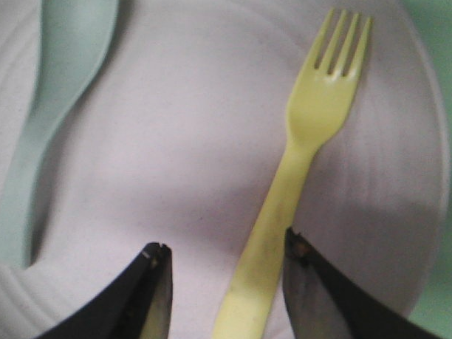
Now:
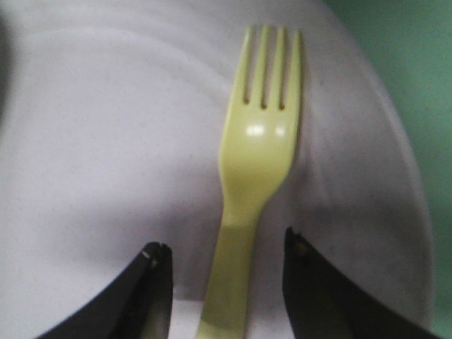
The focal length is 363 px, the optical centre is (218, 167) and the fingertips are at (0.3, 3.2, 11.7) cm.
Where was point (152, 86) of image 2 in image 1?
[241, 46]
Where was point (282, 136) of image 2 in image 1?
[340, 96]
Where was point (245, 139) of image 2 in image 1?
[310, 96]
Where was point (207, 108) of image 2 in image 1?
[283, 69]
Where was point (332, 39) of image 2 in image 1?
[396, 26]
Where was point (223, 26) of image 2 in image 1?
[309, 7]
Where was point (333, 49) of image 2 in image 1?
[396, 33]
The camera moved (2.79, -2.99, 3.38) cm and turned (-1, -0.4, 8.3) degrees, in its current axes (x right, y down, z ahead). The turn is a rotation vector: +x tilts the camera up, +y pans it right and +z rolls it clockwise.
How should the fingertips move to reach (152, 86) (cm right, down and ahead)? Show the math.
In image 1: (241, 46)
Lens distortion: small
With the camera's turn undone = (241, 46) rotated by (1, 0.4, -8.3) degrees = (225, 37)
Shift in x = 225 - 152 = 73 px
Pixels from centre = 225 - 218 = 7 px
Depth = (focal length * move right - pixels from centre * move ahead) / shift = (363 * 2.79 - 7 * 3.38) / 73 = (1012.77 - 23.66) / 73 = 989.11 / 73 = 13.5 cm
Right of the camera = (x - centre x) * depth / focal length = (152 - 218) * 13.5 / 363 = -2.5 cm
Down from the camera = (y - centre y) * depth / focal length = (86 - 167) * 13.5 / 363 = -3.0 cm
Offset = (right, down, depth) - fingertips = (-2.5, -3.0, 13.5) - (0.3, 3.2, 11.7) = (-2.8, -6.2, 1.8) cm
Between the fingers? no
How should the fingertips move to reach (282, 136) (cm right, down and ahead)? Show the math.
In image 1: (340, 96)
Lens distortion: small
With the camera's turn undone = (340, 96) rotated by (1, 0.4, -8.3) degrees = (331, 72)
Shift in y = 72 - 136 = -64 px
Pixels from centre = 72 - 167 = -95 px
Depth = (focal length * move down - pixels from centre * move ahead) / shift = (363 * (-2.99) - (-95) * 3.38) / (-64) = (-1085.37 - (-321.1)) / (-64) = -764.27 / (-64) = 11.9 cm
Right of the camera = (x - centre x) * depth / focal length = (282 - 218) * 11.9 / 363 = 2.1 cm
Down from the camera = (y - centre y) * depth / focal length = (136 - 167) * 11.9 / 363 = -1.0 cm
Offset = (right, down, depth) - fingertips = (2.1, -1.0, 11.9) - (0.3, 3.2, 11.7) = (1.8, -4.2, 0.2) cm
Between the fingers? no
